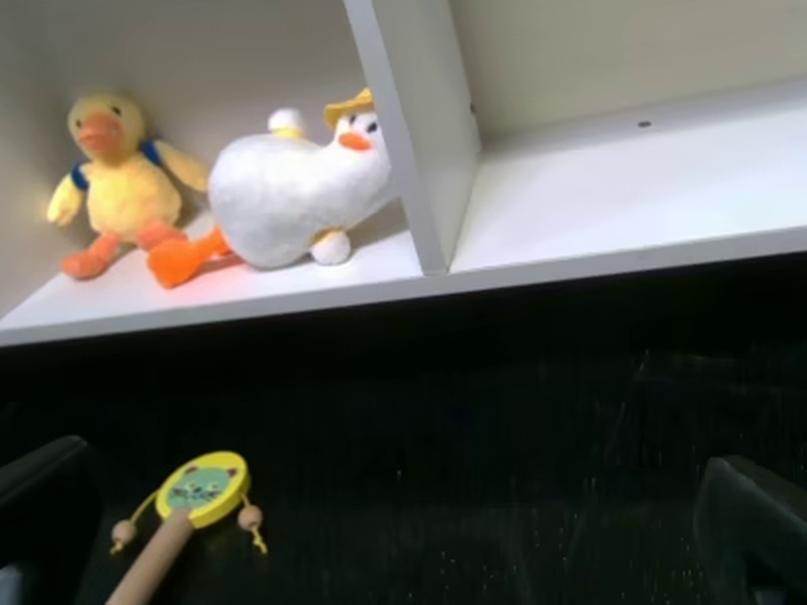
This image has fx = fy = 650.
Input: Is it untrue that the white plush duck at (x=298, y=190) is not left of the yellow plush duck at (x=136, y=200)?
Output: no
Input: Which way in the image would the yellow plush duck at (x=136, y=200) need to slide to cover the white plush duck at (x=298, y=190), right or left?
Output: right
